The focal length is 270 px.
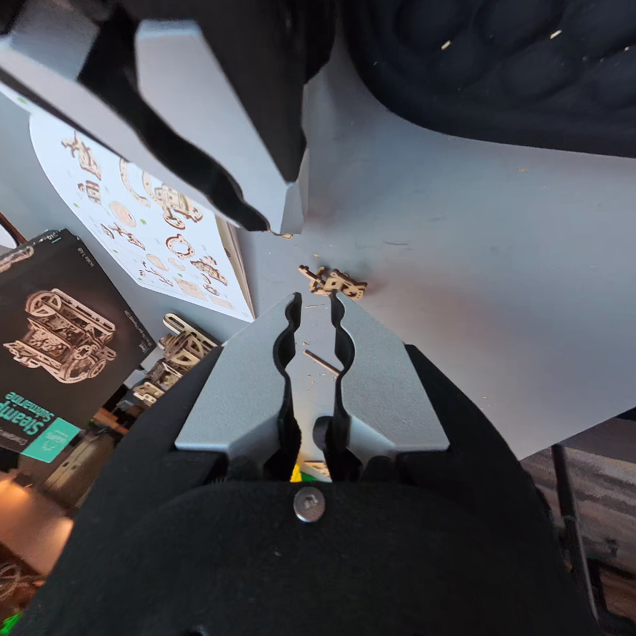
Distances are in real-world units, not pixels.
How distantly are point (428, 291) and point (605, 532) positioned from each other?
116.58 inches

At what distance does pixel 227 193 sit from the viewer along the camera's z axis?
11.6cm

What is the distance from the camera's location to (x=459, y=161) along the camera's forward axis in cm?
11.3

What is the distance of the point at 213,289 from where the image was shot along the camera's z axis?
0.774ft

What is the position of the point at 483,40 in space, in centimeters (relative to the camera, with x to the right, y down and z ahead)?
(4.7, -7.9, 7.6)

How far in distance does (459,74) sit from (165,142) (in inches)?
3.74

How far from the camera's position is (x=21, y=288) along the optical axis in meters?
0.23

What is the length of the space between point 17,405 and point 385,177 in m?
0.37

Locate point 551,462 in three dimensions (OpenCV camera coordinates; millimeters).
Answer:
(1321, 817, 1511)

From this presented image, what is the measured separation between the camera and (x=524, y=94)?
80 millimetres

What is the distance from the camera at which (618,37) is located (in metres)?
0.07

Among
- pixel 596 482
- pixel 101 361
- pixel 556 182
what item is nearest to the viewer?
pixel 556 182

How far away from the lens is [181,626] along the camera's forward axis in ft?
0.12

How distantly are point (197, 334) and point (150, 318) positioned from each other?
0.09 metres

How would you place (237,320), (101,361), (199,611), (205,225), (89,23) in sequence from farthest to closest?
(101,361) > (237,320) > (205,225) > (89,23) > (199,611)

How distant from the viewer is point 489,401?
0.22 metres

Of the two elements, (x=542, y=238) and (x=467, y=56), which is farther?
(x=542, y=238)

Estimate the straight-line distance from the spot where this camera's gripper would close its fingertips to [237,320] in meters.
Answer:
0.14

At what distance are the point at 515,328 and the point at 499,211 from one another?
0.08 meters

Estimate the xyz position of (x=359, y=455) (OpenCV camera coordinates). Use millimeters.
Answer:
(12, 39, 75)

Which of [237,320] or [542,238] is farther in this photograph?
[237,320]

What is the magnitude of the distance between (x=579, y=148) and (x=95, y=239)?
1.136 feet

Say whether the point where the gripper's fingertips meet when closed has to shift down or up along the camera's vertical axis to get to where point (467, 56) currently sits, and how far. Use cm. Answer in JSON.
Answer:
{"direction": "up", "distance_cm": 6.3}

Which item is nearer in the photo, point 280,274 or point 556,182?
point 556,182

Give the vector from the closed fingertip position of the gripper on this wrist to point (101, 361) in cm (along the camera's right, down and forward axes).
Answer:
(-26.2, 6.7, 17.1)

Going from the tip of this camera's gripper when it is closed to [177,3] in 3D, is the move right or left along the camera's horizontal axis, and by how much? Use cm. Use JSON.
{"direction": "left", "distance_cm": 2.1}

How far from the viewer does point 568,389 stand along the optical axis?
179mm
